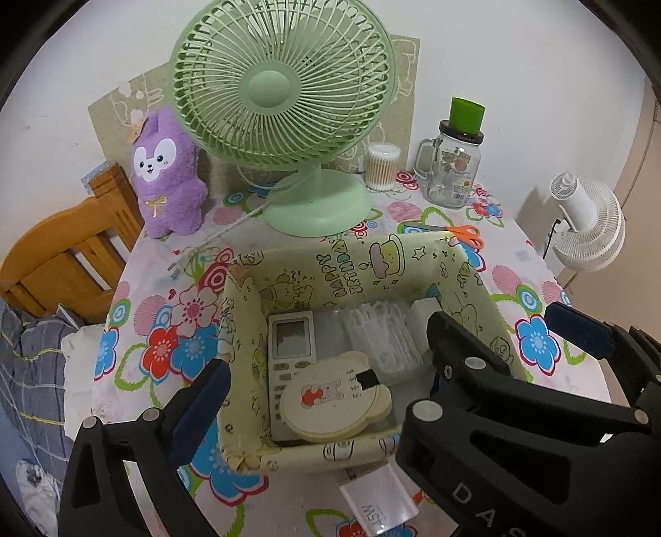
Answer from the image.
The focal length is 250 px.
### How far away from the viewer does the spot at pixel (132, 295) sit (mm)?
The camera sees the spot at pixel (132, 295) at a depth of 296 mm.

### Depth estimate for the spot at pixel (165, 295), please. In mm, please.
In camera coordinates, the spot at pixel (165, 295) has a depth of 295 mm.

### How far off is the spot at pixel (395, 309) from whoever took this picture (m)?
The spot at pixel (395, 309) lies at roughly 0.246 m from the camera.

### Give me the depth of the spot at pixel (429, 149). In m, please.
In camera coordinates, the spot at pixel (429, 149) has a depth of 0.382 m.

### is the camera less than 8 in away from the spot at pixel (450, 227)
No

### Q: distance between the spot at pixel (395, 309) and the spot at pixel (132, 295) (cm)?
As the crow flies, the spot at pixel (395, 309) to the spot at pixel (132, 295) is 36.9 cm.

